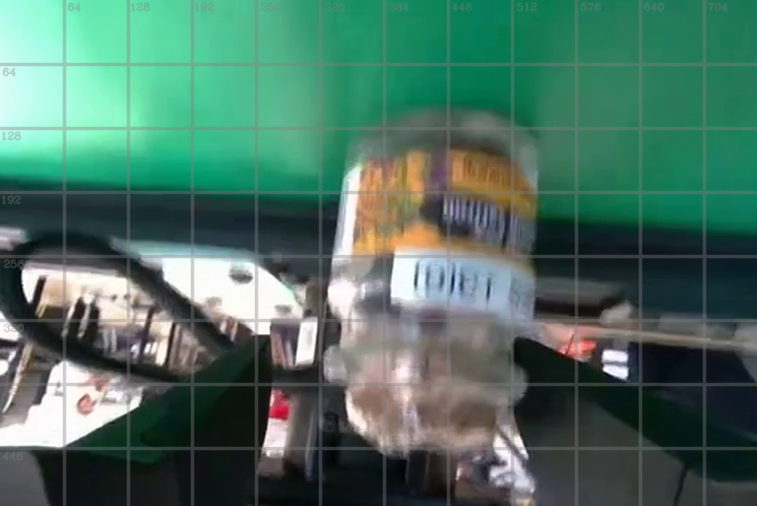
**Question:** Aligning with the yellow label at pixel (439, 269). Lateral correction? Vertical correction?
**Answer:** Just 0.008 m right and 0.028 m up.

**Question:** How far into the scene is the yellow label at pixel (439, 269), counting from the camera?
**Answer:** Maybe 0.083 m.

